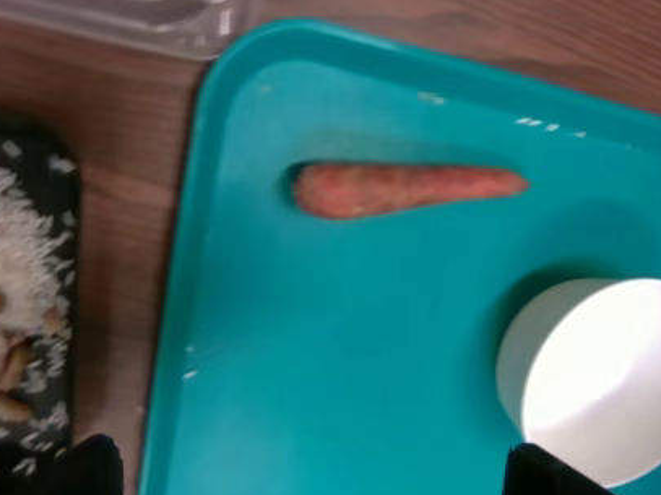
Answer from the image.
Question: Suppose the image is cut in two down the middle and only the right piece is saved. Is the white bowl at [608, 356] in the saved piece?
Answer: yes

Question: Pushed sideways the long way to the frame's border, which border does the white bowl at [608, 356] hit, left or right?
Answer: left

